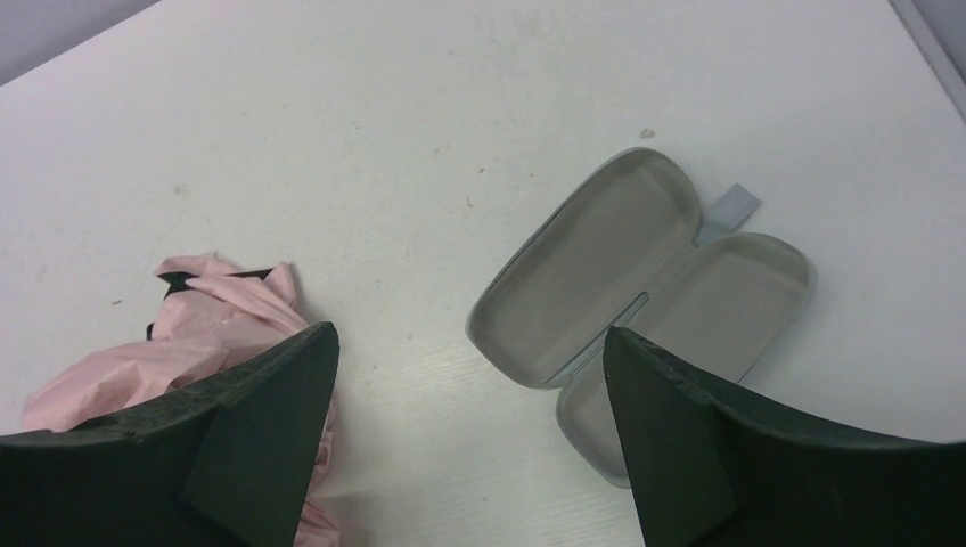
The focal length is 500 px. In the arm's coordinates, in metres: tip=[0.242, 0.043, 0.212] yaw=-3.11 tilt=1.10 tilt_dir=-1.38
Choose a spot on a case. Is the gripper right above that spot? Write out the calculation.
Case: at (632, 264)
Where the gripper would land: (563, 358)
Offset right in the picture: about 0.051 m
Offset up in the picture: about 0.063 m
Picture right, in the arm's axes = (cos(yaw), sin(yaw)) = (cos(-3.11), sin(-3.11)) = (-1.000, -0.032)
Picture up, in the arm's axes = (-sin(yaw), cos(yaw)) = (0.032, -1.000)
Move = offset right * picture right + offset up * picture up = 0.051 * (-1.000, -0.032) + 0.063 * (0.032, -1.000) = (-0.049, -0.065) m
Target = tip + move = (0.242, 0.043) + (-0.049, -0.065) = (0.193, -0.022) m
Distance to move = sqrt((-0.049)^2 + (-0.065)^2) = 0.081 m
Lined up (within 0.02 m)? 0.081 >= 0.02, so no
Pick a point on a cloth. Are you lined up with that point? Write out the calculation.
Cloth: at (226, 316)
Where the gripper would land: (563, 358)
Offset right in the picture: about -0.263 m
Offset up in the picture: about 0.034 m
Picture right, in the arm's axes = (cos(yaw), sin(yaw)) = (cos(-3.11), sin(-3.11)) = (-1.000, -0.032)
Picture up, in the arm's axes = (-sin(yaw), cos(yaw)) = (0.032, -1.000)
Move = offset right * picture right + offset up * picture up = -0.263 * (-1.000, -0.032) + 0.034 * (0.032, -1.000) = (0.264, -0.026) m
Target = tip + move = (0.242, 0.043) + (0.264, -0.026) = (0.506, 0.017) m
Distance to move = sqrt(0.264^2 + (-0.026)^2) = 0.265 m
Lined up (within 0.02 m)? 0.265 >= 0.02, so no
